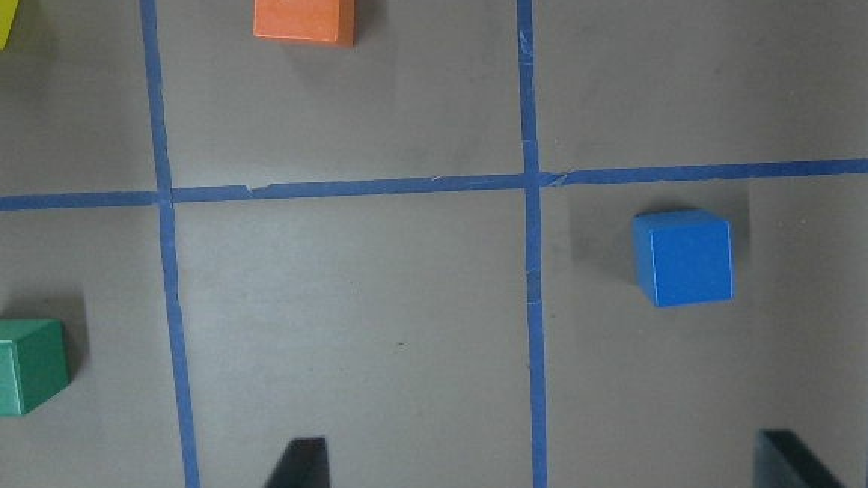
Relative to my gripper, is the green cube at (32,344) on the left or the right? It's left for the green cube at (32,344).
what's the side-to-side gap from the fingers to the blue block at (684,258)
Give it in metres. I'd say 0.107 metres right.
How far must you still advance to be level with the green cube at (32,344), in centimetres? I'd say 28.5 centimetres.
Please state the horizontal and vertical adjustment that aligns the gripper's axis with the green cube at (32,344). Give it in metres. The gripper should go 0.306 metres left and 0.063 metres down.
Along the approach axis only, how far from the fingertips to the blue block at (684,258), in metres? Around 0.261 metres forward.
